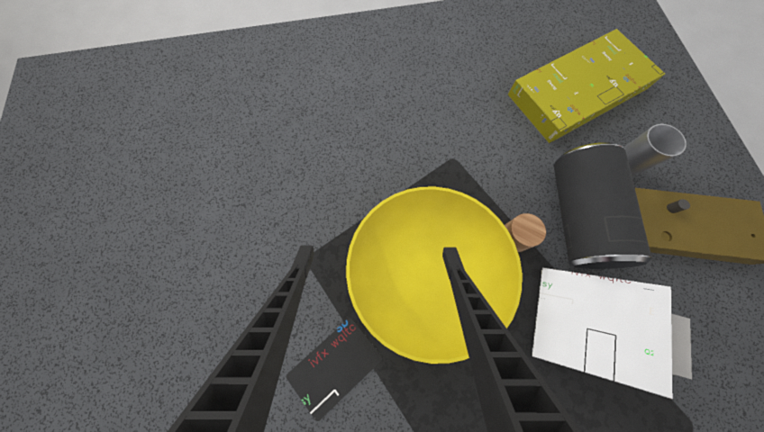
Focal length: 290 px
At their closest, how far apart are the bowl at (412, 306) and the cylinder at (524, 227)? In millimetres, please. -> 9
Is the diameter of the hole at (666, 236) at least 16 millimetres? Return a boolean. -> False
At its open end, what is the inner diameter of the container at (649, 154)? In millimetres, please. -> 36
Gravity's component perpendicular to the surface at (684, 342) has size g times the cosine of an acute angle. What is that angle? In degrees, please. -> 0
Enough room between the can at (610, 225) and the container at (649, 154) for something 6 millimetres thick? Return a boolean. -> True
